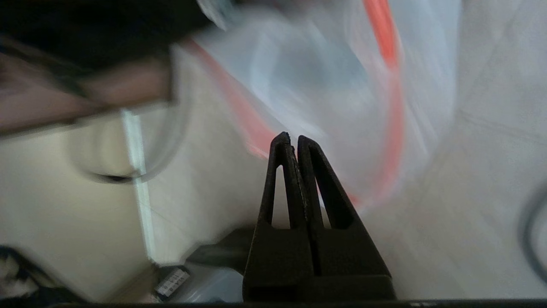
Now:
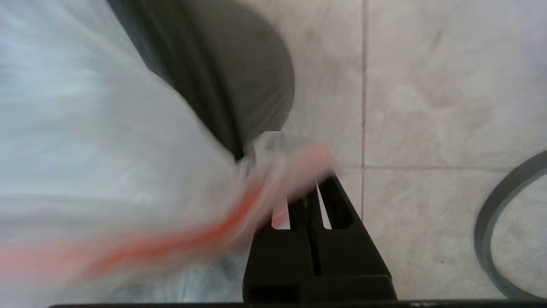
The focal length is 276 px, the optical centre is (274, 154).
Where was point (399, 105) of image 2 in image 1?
[523, 66]
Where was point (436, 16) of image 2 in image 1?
out of view
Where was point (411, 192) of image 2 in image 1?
[491, 143]
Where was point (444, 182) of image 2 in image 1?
[525, 143]
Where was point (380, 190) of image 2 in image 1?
[464, 135]
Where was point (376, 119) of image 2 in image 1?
[495, 72]
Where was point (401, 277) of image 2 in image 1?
[444, 212]
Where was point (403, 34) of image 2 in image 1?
out of view
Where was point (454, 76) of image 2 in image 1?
out of view
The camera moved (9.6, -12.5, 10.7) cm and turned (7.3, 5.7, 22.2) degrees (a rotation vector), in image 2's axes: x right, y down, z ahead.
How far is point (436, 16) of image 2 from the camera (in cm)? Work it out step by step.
Match in image 1: out of view, so can't triangulate
Depth ≈ 25.8 cm
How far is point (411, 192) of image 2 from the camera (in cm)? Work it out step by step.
Match in image 1: (491, 143)
Lens distortion: small
Without the rotation = (491, 143) rotated by (-7.3, -5.7, -22.2) degrees = (436, 107)
Parallax in y = 107 − 192 = -85 px
Pixels from centre = 107 − 154 = -47 px
Depth = (focal length × move down − pixels from centre × move ahead) ÷ parallax = (276 × (-12.5) − (-47) × 10.7) ÷ (-85) = (-3450 − (-502.9)) ÷ (-85) = -2947.1 ÷ (-85) = 34.7 cm
